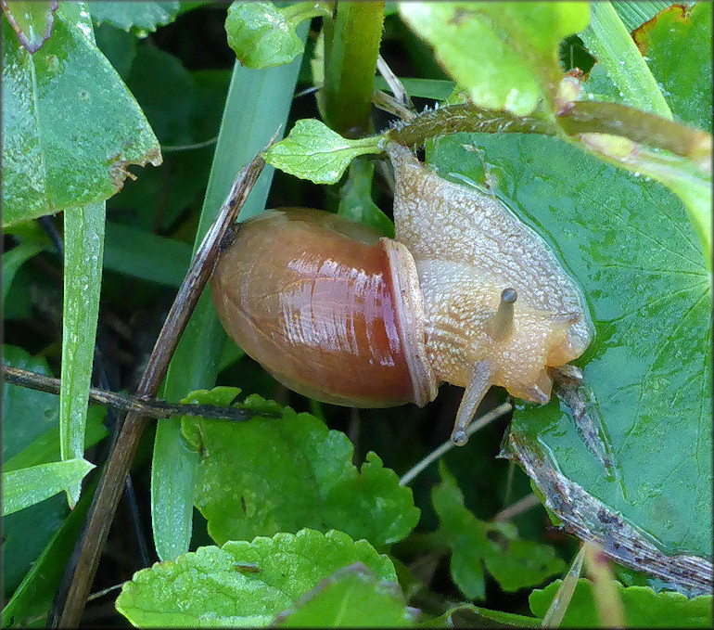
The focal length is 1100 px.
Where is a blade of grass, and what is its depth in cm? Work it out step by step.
Pixel: (203, 328)
Endpoints: (159, 555), (303, 24)
Size in pixels = √((303 − 159)² + (555 − 24)²) = 550 px
Actual size ≈ 6.3 cm
Depth = focal length × actual size / size in pixels = 1100 × 6.3 / 550 = 12.6 cm
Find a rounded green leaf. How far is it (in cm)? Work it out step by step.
Pixel: (290, 477)
Endpoints: (188, 442), (418, 518)
Size in pixels = √((418 − 188)² + (518 − 442)²) = 242 px
Actual size ≈ 2.7 cm
Depth = focal length × actual size / size in pixels = 1100 × 2.7 / 242 = 12.3 cm
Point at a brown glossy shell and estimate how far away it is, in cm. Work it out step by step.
Pixel: (325, 309)
Endpoints: (235, 240), (435, 389)
Size in pixels = √((435 − 235)² + (389 − 240)²) = 249 px
Actual size ≈ 2.8 cm
Depth = focal length × actual size / size in pixels = 1100 × 2.8 / 249 = 12.4 cm
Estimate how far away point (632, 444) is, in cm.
11.2
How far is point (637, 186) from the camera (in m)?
0.117
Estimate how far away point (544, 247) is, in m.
0.120
